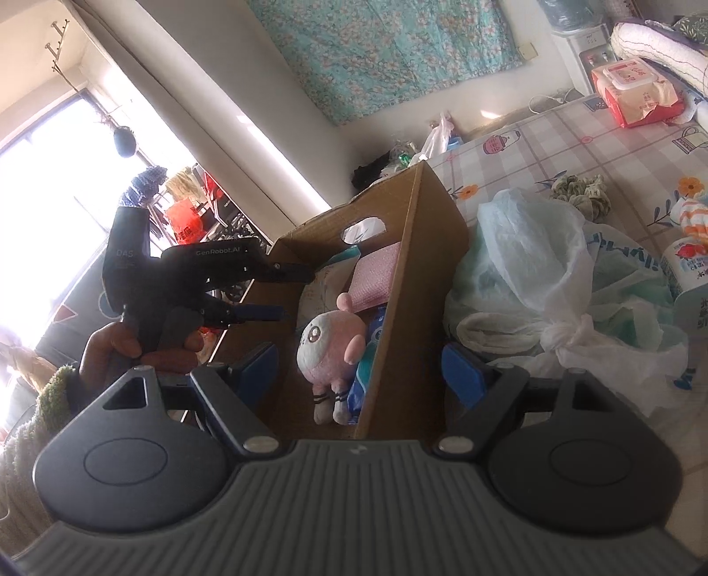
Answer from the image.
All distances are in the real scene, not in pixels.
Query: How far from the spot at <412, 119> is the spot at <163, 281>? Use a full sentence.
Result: As the crow flies, the spot at <163, 281> to the spot at <412, 119> is 1.81 m.
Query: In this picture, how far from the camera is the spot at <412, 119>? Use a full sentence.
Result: From the lens, the spot at <412, 119> is about 1.75 m away.
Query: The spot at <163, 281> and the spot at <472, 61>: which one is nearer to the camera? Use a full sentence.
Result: For the spot at <163, 281> versus the spot at <472, 61>, closer to the camera is the spot at <163, 281>.
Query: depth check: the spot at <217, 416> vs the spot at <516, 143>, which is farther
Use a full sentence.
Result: In terms of distance to the camera, between the spot at <217, 416> and the spot at <516, 143> the larger belongs to the spot at <516, 143>.
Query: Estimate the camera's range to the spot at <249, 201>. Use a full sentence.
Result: The depth of the spot at <249, 201> is 1.64 m.
